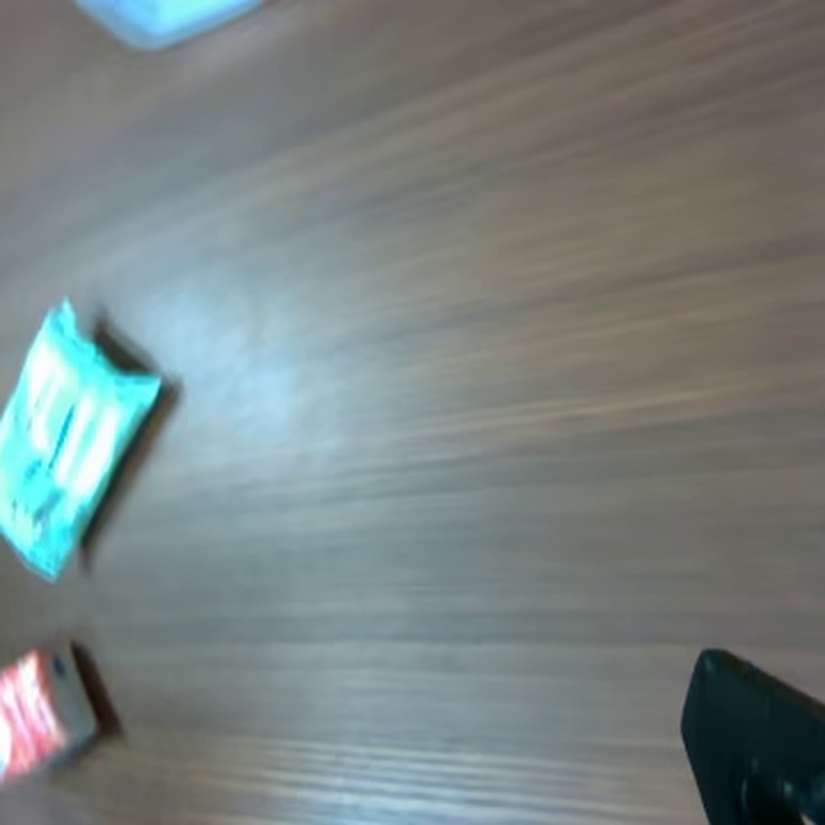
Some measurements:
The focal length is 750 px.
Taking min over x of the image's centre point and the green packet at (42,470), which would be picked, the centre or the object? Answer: the object
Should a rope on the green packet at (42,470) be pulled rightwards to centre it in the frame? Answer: yes
